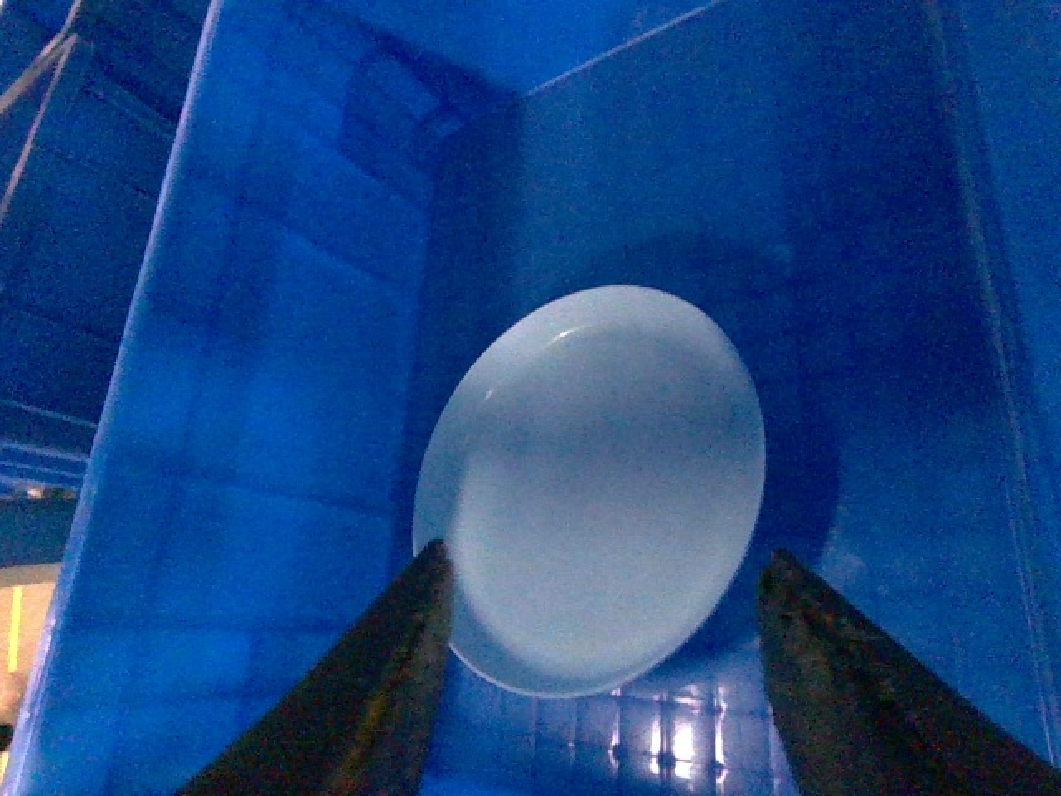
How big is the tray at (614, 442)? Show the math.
True size ≈ 18.7 cm
Edges: (495, 682), (685, 301)
Size in pixels = √((685 − 495)² + (682 − 301)²) = 426 px
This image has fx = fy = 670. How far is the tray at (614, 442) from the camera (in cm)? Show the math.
Depth = focal length × true size ÷ size in pixels = 670 × 18.7 ÷ 426 = 29.4 cm
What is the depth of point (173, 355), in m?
0.283
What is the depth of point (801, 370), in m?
0.285
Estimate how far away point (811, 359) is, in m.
0.284
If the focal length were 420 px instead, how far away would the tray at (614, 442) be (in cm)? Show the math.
Depth = focal length × true size ÷ size in pixels = 420 × 18.7 ÷ 426 = 18.4 cm
